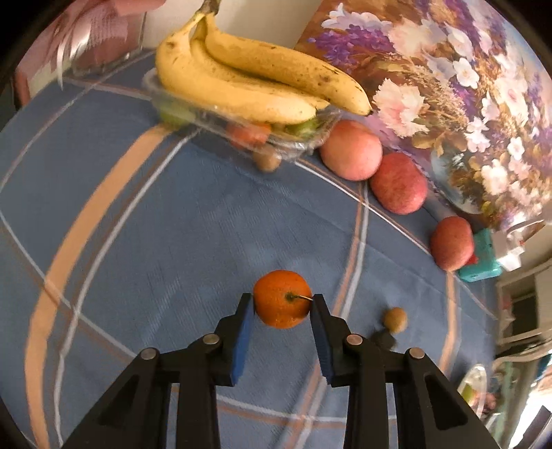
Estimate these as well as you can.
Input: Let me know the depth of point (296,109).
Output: 6.0 in
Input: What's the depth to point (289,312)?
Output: 4.5 in
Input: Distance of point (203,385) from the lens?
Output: 2.1 in
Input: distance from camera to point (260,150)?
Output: 6.1 in
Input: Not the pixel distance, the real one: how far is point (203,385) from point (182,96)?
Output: 7.4 in
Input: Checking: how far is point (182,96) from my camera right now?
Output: 5.1 in
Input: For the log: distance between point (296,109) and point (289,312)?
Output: 6.1 in
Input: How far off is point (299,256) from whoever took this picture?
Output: 6.9 in
